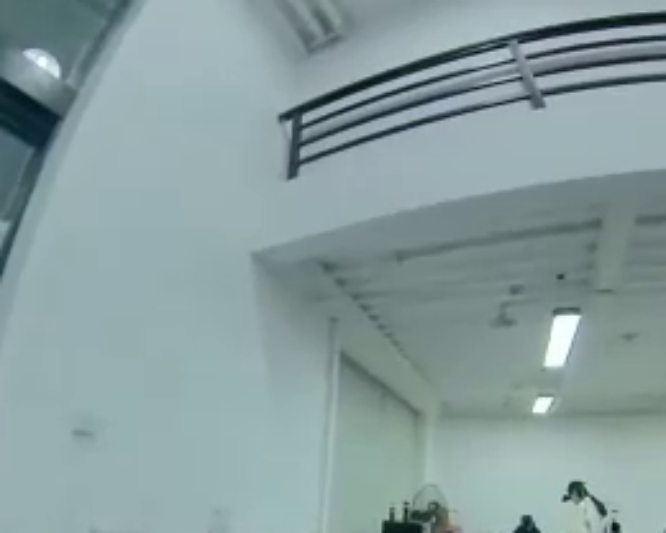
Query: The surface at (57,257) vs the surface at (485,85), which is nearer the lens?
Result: the surface at (57,257)
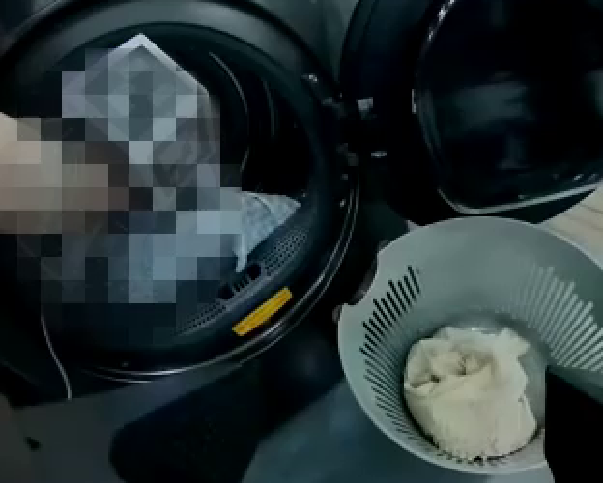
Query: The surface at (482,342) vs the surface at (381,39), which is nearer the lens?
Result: the surface at (381,39)
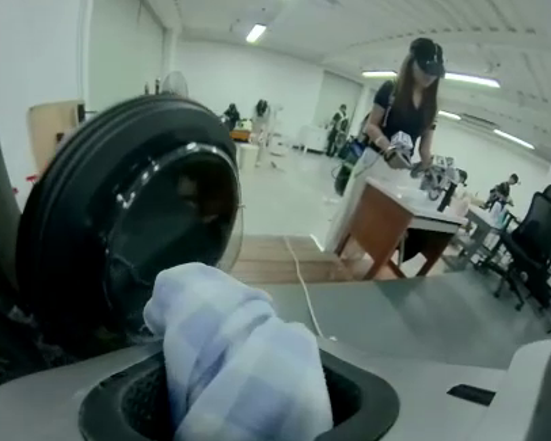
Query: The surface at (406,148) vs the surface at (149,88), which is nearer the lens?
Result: the surface at (406,148)
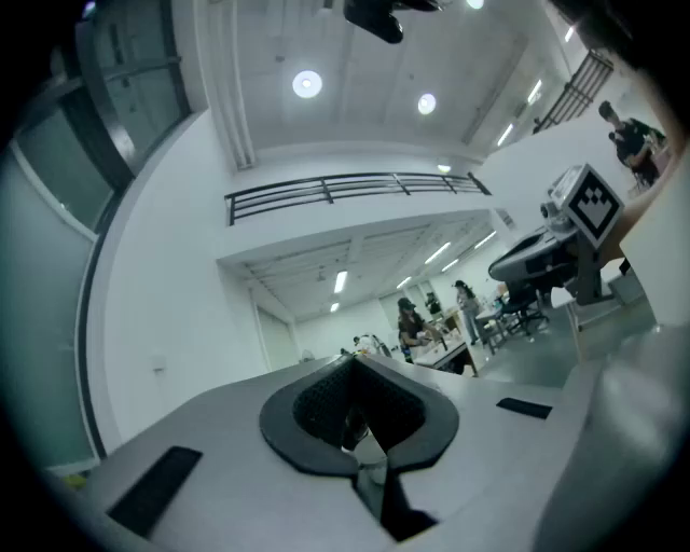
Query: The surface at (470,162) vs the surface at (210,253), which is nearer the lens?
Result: the surface at (210,253)
